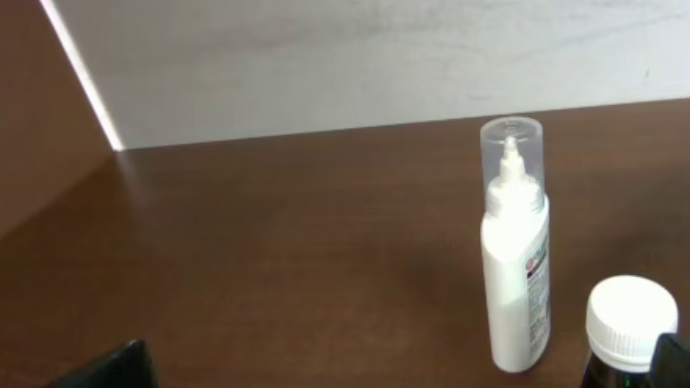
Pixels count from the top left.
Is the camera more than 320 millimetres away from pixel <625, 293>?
No
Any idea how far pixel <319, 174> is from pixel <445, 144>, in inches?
5.8 inches
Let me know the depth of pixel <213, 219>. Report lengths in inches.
21.4 inches
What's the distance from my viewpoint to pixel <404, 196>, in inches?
19.5 inches
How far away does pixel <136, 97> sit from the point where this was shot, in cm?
74.5 centimetres
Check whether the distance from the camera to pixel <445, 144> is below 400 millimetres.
No
